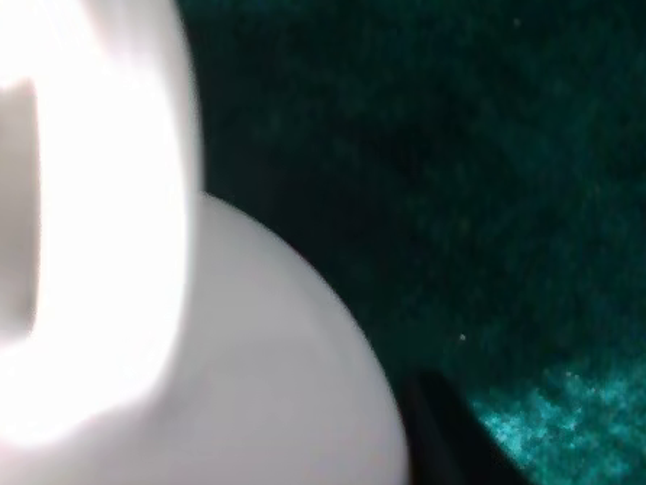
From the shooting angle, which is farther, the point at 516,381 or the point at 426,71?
the point at 516,381

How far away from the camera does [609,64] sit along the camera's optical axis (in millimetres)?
116

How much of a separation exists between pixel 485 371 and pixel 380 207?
3.3 centimetres

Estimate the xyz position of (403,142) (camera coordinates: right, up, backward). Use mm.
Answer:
(11, 14, -120)

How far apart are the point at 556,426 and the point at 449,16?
0.228 feet

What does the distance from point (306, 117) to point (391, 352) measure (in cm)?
4.0

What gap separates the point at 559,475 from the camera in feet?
0.49

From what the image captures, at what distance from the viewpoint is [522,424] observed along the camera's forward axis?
0.471 feet

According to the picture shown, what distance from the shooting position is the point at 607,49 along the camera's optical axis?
0.379 feet

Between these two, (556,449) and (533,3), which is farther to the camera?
(556,449)

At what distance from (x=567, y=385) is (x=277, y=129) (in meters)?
0.06

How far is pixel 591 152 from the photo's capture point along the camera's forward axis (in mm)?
122

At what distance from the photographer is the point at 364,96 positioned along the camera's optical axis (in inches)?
4.60

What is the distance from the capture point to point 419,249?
12.8 cm

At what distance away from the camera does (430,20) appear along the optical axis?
113 millimetres

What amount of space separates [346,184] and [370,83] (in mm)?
15

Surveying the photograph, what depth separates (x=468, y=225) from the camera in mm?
126

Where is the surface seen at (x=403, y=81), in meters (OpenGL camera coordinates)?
(0.011, 0.021, -0.116)

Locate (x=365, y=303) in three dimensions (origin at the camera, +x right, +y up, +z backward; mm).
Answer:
(6, -9, -132)

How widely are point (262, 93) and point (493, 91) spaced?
0.101ft

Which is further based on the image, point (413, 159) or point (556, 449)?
point (556, 449)
